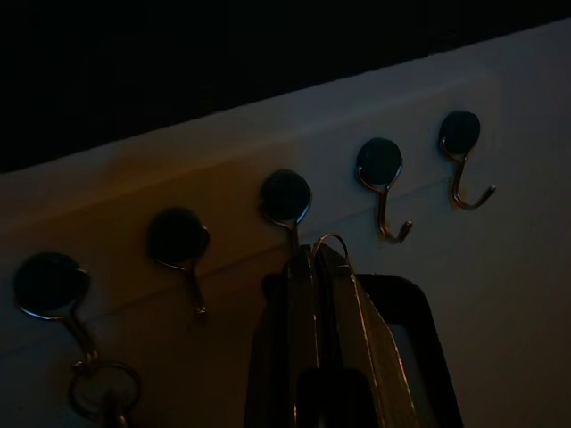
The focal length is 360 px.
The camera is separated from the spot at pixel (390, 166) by 149 millimetres.
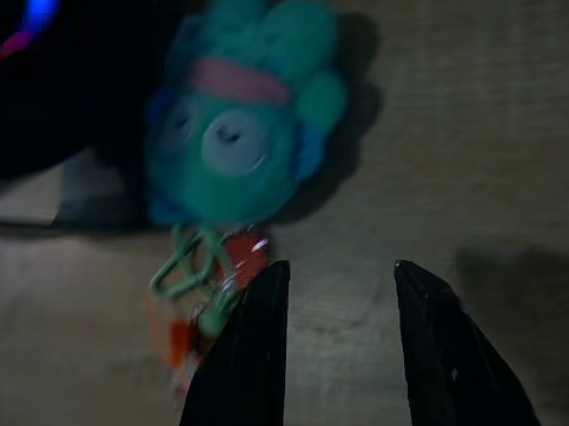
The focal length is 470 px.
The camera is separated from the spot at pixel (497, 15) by 184 millimetres.
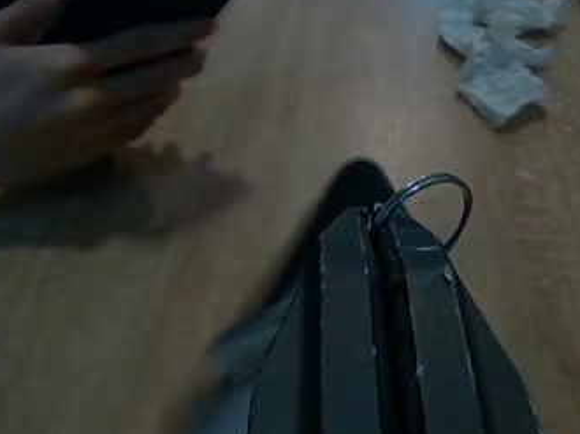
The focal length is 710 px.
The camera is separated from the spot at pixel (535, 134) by 451 millimetres.
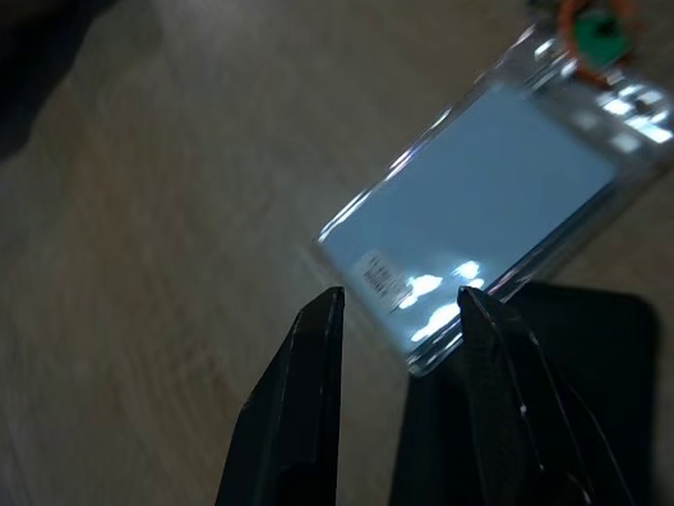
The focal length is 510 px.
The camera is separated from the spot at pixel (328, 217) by 172 millimetres.
